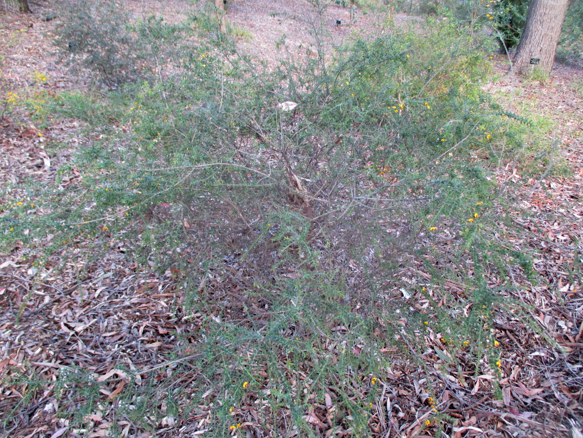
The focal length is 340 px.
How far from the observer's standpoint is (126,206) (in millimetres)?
2156

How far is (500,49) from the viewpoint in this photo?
957cm

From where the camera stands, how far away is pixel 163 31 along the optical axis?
4285mm

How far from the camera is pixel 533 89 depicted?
695 centimetres

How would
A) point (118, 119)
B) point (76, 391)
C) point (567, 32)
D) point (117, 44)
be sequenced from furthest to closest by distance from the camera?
1. point (567, 32)
2. point (117, 44)
3. point (118, 119)
4. point (76, 391)

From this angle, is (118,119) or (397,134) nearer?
(397,134)

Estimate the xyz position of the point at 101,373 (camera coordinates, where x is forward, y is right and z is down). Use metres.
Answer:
(2.30, -1.28, 1.04)

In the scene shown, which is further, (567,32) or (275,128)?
(567,32)

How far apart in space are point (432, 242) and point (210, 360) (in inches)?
64.9

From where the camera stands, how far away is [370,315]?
2355 mm

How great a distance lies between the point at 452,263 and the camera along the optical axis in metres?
2.74

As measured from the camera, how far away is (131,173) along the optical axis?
197cm

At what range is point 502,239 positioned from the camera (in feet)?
9.07

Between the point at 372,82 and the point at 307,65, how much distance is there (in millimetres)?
623

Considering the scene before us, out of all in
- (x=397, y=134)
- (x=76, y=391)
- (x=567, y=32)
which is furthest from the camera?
(x=567, y=32)

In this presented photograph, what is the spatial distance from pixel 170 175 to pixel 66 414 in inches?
60.5

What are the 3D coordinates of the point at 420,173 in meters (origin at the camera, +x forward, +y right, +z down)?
(2.18, 0.82, -0.29)

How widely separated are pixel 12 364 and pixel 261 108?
254cm

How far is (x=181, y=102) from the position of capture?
2924 mm

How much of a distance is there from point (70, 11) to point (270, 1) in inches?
443

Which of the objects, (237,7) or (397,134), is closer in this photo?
(397,134)

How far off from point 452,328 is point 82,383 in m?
2.17

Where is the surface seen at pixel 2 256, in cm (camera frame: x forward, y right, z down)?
(303, -256, 33)
